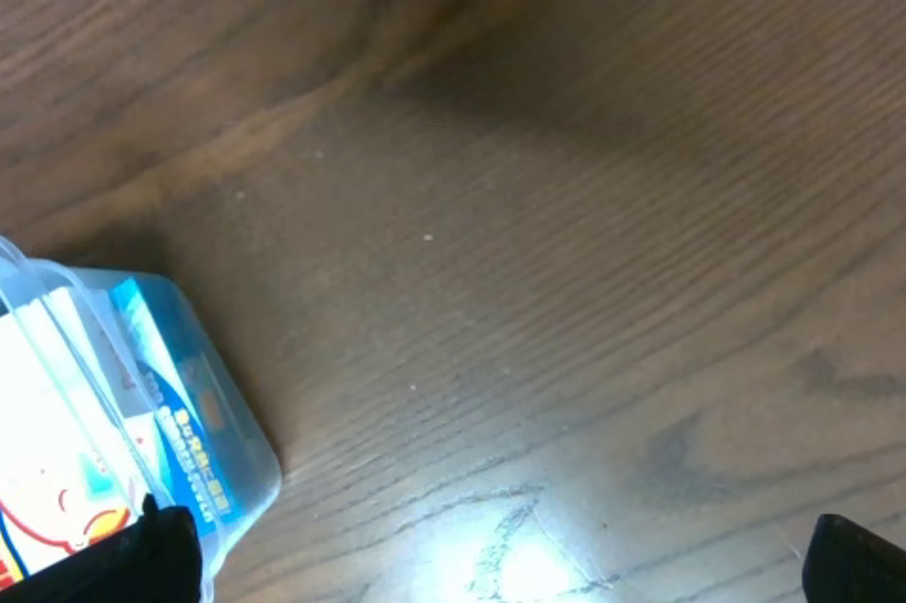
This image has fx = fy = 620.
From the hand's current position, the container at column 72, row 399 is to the left.
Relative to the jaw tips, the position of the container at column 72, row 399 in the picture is higher.
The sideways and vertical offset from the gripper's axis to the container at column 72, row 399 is 14.1 cm to the left and 3.0 cm down.
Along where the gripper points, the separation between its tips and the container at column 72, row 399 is 10.0 cm.
